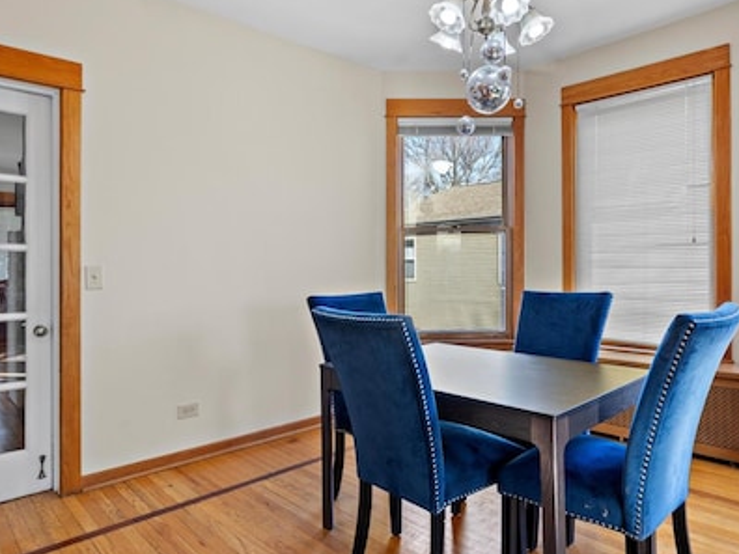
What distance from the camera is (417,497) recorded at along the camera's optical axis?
182 centimetres

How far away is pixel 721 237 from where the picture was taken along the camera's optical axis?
3.16 meters

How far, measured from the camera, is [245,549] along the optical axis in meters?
2.32

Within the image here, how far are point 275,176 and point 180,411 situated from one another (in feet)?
5.27

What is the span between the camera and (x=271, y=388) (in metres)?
3.73

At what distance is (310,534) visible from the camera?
95.4 inches

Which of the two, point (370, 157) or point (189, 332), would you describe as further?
point (370, 157)

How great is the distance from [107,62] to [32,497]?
2.29 metres

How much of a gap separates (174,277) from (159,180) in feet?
1.86

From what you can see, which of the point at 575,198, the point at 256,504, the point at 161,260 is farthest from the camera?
the point at 575,198

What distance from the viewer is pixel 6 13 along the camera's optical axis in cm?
273

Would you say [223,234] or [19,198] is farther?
[223,234]

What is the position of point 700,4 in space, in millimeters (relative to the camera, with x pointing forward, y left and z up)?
(3073, -2018, 1659)

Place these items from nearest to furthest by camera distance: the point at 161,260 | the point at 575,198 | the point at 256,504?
the point at 256,504 → the point at 161,260 → the point at 575,198

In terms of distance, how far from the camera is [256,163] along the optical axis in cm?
363

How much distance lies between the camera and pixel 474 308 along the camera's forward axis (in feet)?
13.8

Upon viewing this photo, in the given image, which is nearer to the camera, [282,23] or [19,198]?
[19,198]

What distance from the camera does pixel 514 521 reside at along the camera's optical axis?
192cm

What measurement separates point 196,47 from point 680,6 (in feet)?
9.69

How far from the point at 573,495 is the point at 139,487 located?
7.67 feet

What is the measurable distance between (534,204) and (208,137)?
238 cm

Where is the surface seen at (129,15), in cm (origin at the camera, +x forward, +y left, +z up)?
(308, 131, 145)

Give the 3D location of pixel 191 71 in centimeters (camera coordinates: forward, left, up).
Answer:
(331, 105, 123)
